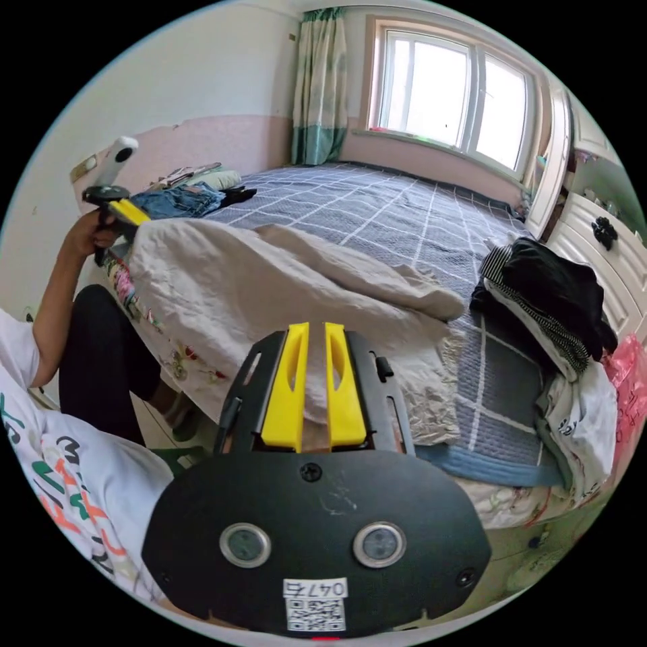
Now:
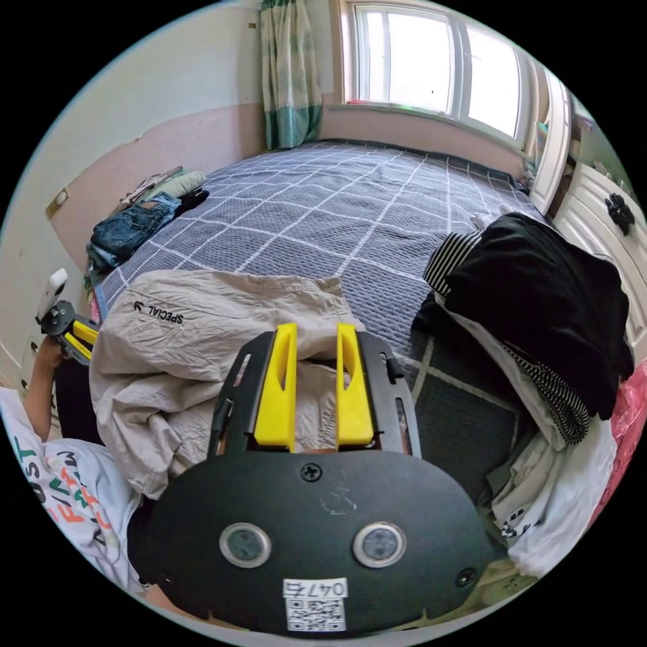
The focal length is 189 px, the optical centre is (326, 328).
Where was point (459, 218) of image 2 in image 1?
[477, 240]
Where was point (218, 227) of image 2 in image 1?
[285, 220]
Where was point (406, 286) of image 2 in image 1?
[457, 282]
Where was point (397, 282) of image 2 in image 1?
[452, 279]
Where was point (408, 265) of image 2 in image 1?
[454, 270]
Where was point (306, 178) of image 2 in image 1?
[349, 193]
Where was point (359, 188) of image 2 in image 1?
[396, 209]
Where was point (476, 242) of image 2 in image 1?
[509, 251]
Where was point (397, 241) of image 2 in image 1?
[441, 253]
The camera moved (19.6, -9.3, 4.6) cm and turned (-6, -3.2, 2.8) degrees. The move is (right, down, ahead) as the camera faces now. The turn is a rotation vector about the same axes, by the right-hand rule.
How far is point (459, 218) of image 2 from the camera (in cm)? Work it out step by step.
Match in image 1: (477, 240)
Lens distortion: too large to triangulate
Estimated depth ≈ 44.8 cm
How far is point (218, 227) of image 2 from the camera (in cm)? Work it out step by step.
Match in image 1: (285, 220)
Lens distortion: too large to triangulate
Estimated depth ≈ 45.4 cm
